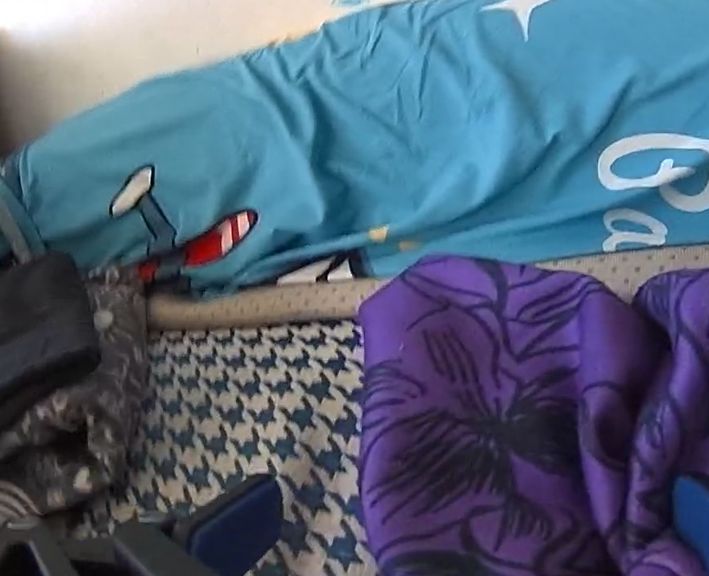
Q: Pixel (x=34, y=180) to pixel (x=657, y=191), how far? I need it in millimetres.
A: 534
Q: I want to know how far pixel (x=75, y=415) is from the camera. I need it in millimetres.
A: 283
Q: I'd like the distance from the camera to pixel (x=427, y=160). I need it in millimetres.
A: 358
